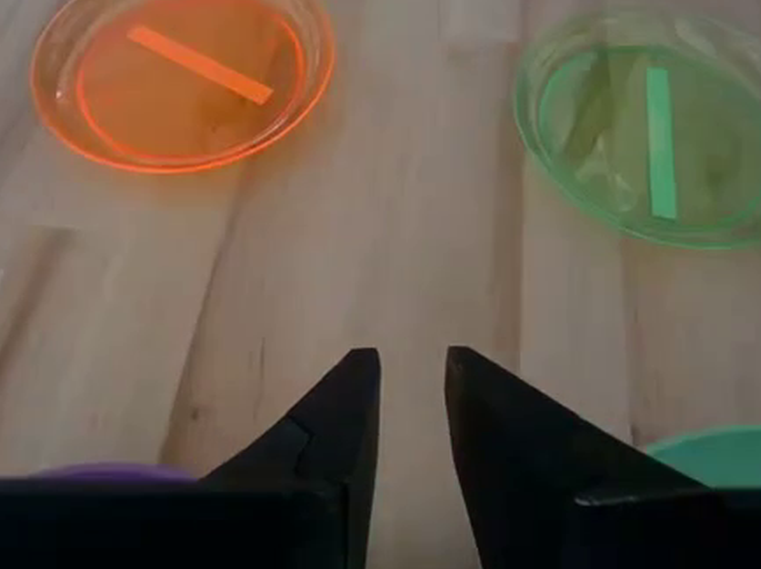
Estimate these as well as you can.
What is the depth gap between the gripper fingertips and the orange plate @ x=183, y=57, along the approach direction only? Give it in inches. Answer in a sentence.
Answer:
Projected onto the approach axis, the distance from the fingertips to the orange plate @ x=183, y=57 comes to 9.7 in.
In tool terms, how much left/right and up/down until the tool tip points at the orange plate @ x=183, y=57? Give it in inches. Answer in a sentence.
Answer:
For a straight-on approach to the orange plate @ x=183, y=57, shift the end effector 4.6 in left and 2.5 in up.
